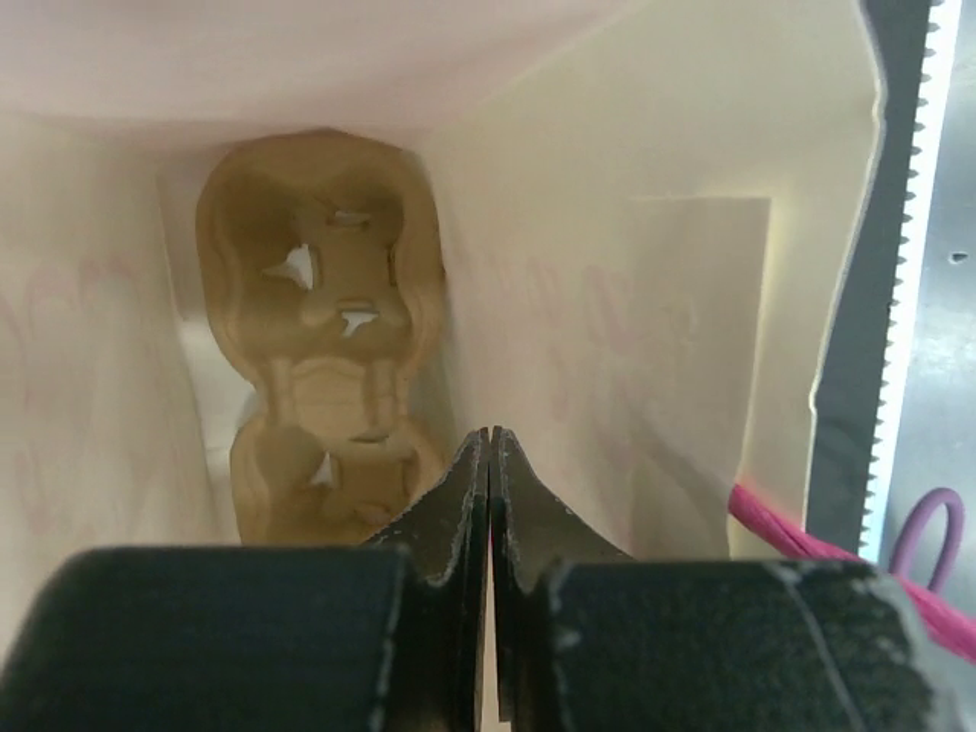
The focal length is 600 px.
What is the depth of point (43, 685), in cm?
2.9
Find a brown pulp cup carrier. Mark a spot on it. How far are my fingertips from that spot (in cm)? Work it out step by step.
Where the fingertips would meet: pixel (490, 443), depth ≈ 14.9 cm
Brown pulp cup carrier: pixel (330, 339), depth ≈ 17.1 cm
Ahead = object depth − fingertip depth = 17.1 − 14.9 = 2.2 cm
Right of the fingertips ≈ -4.6 cm
Down from the fingertips ≈ -2.7 cm
Straight-line distance = √(ahead² + right² + down²) = √(2.2² + (-4.6)² + (-2.7)²) = 5.8 cm
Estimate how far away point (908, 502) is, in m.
0.339
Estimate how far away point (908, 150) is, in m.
0.292
